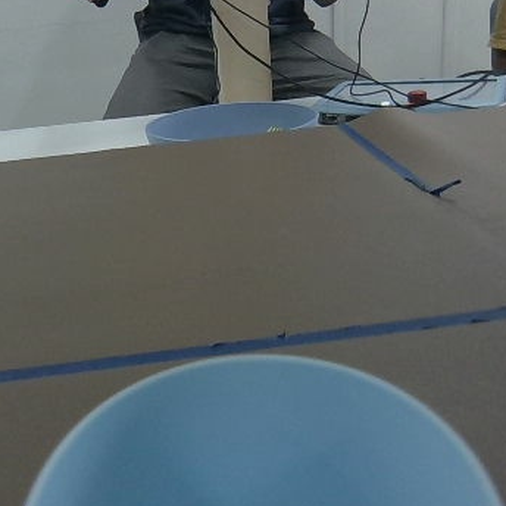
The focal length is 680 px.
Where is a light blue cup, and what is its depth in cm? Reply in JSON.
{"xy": [239, 474], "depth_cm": 13.9}
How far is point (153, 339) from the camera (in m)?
0.326
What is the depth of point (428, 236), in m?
0.408
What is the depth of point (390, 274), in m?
0.365
